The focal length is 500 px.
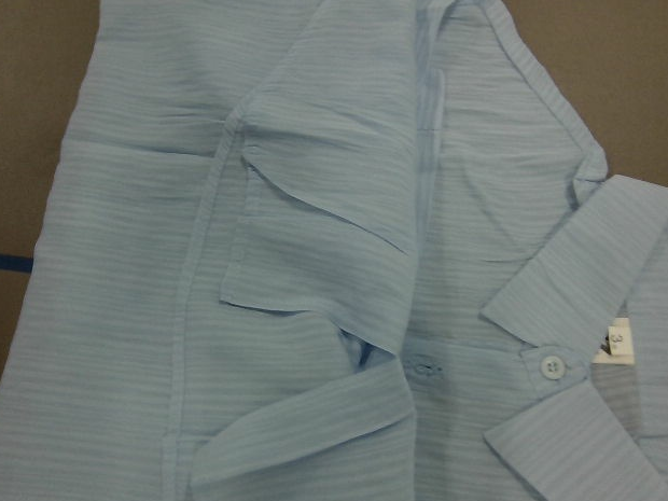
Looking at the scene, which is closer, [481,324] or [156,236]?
[481,324]

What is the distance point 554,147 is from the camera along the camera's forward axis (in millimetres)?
312

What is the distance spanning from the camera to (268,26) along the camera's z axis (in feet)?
1.183

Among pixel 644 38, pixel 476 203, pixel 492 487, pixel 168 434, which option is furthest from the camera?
pixel 644 38

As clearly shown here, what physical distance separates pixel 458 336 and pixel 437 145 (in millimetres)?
122

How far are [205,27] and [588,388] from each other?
34.4 cm

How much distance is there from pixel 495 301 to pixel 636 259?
0.275ft

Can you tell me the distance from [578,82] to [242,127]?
0.223m

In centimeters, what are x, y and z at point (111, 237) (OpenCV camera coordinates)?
(-14.0, -0.8, 31.2)

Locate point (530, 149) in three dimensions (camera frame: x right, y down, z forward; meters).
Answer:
(0.123, -0.064, 0.313)

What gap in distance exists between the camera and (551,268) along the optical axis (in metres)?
0.286

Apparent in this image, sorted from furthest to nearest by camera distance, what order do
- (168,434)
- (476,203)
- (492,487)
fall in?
(476,203) > (168,434) > (492,487)

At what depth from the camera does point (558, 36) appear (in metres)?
0.339

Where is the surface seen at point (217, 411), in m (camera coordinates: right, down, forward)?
(-0.065, 0.089, 0.277)

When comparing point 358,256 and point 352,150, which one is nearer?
point 358,256

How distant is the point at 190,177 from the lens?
0.322 m

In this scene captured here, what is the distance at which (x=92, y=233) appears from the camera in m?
0.313

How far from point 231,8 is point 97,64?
0.106 meters

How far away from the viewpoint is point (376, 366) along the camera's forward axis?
0.275 metres

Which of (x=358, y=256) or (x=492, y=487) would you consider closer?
(x=492, y=487)

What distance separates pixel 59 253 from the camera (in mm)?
310

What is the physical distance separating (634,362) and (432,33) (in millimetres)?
244

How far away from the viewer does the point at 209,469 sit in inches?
10.49
